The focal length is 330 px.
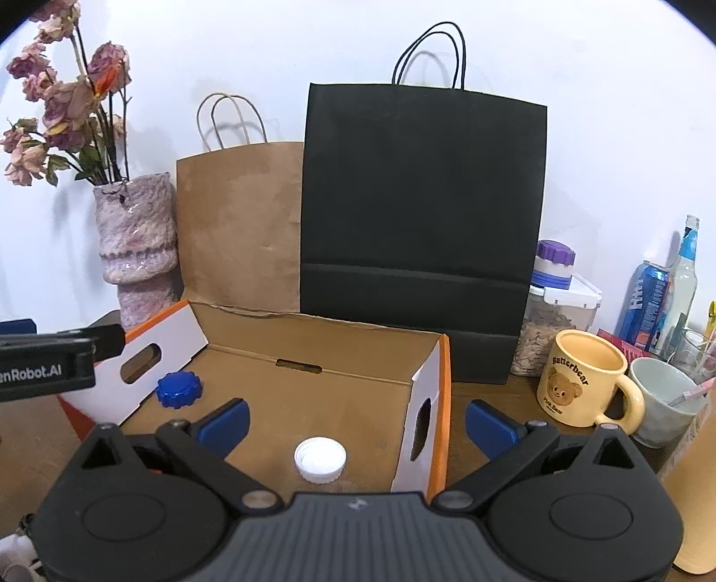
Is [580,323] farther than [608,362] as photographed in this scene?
Yes

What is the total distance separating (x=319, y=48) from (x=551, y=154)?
13.95 inches

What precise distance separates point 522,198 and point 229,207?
0.352 m

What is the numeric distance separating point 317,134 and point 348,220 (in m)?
0.099

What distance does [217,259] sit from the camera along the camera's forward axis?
1.379 feet

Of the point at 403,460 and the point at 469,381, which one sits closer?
the point at 403,460

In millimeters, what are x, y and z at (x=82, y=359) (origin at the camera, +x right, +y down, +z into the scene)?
(-128, 17, 113)

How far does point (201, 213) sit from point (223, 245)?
0.208 feet

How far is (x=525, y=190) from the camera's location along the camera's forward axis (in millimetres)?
292

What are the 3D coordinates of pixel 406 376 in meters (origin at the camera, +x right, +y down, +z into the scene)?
(0.053, 0.061, 0.375)

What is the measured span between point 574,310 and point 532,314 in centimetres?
5.6

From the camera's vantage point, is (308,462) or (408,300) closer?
(308,462)

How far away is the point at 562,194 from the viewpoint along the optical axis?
1.270 feet

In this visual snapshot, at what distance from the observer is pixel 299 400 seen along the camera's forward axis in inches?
13.70

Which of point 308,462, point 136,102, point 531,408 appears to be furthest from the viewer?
point 136,102

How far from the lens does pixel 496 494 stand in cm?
5.9

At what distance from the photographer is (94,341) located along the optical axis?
13.0 centimetres

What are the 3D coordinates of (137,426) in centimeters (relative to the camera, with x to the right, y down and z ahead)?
(-23.3, 10.9, 28.0)

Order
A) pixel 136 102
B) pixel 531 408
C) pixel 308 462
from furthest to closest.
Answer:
pixel 136 102 → pixel 531 408 → pixel 308 462

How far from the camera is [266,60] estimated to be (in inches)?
13.90

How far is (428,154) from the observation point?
29.8 centimetres

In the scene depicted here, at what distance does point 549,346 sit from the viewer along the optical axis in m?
0.369

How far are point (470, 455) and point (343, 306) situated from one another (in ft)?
0.686
